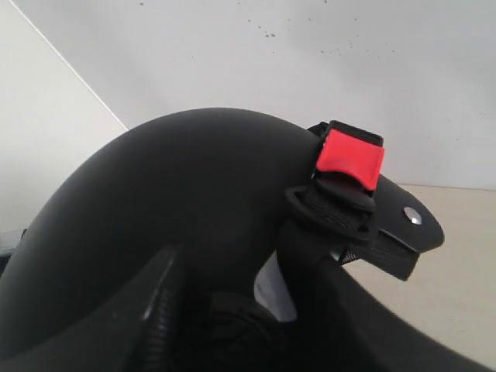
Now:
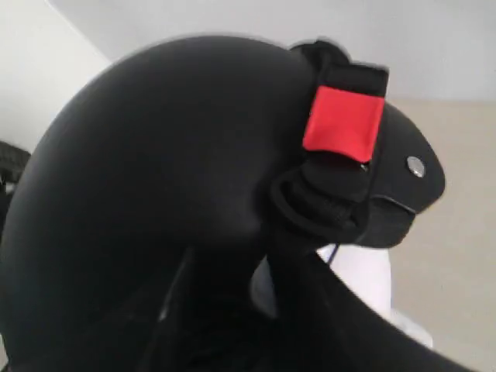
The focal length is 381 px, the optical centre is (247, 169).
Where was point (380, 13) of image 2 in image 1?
[399, 95]
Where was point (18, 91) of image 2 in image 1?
[55, 162]
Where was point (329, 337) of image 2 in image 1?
on the gripper
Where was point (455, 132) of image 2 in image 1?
[483, 208]
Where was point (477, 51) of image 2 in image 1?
out of view
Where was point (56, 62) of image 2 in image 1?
[92, 135]
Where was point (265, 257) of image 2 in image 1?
moved
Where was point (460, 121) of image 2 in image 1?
[488, 197]
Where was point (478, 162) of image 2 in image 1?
out of view
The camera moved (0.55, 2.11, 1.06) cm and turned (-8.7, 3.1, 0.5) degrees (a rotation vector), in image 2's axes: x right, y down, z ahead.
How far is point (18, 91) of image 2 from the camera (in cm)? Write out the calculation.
Same point in image 1: (55, 162)
Lens distortion: small
With the camera's turn undone = (55, 162) rotated by (8.7, -3.1, -0.5) degrees = (25, 104)
Disparity in y = 104 - 91 = 13 px
Pixels from centre = 104 - 169 = -65 px
Depth = (focal length · move down - pixels from centre · move ahead) / disparity = (381 · 2.11 - (-65) · 1.06) / 13 = (803.91 - (-68.9)) / 13 = 872.81 / 13 = 67.1 cm
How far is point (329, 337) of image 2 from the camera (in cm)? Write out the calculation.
Same point in image 1: it moves with the camera, so can't triangulate
Depth by eye ≈ 6.4 cm
